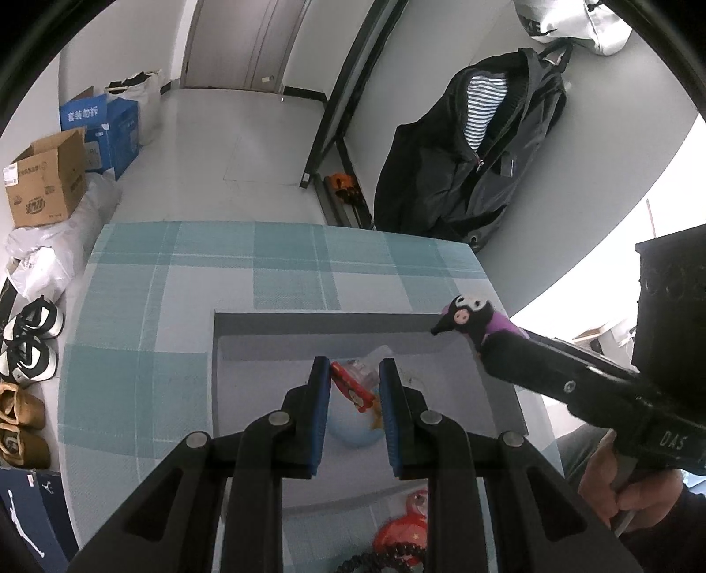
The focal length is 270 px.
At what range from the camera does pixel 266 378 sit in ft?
0.55

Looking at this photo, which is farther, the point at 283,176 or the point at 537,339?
the point at 283,176

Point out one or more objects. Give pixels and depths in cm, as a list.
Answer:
- checked desk (177, 273): 18.3 cm

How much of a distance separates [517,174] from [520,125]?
7.9 centimetres

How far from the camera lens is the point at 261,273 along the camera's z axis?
21.6 centimetres

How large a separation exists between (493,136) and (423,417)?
405mm

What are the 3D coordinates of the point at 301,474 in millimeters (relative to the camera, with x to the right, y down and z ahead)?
(-14, 48, 63)

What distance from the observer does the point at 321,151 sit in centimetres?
89.1

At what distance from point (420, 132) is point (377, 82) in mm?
862

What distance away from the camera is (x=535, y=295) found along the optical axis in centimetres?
36.9

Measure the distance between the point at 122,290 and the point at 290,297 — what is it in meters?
0.14

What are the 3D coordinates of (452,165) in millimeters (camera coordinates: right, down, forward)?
(147, -200, 348)

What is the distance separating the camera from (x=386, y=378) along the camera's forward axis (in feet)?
0.34

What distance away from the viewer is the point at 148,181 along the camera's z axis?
0.74 metres

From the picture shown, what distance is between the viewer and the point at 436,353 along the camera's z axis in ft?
0.73

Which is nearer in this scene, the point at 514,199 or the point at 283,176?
the point at 514,199

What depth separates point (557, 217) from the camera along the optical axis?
0.32 m

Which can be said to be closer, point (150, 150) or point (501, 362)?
point (501, 362)
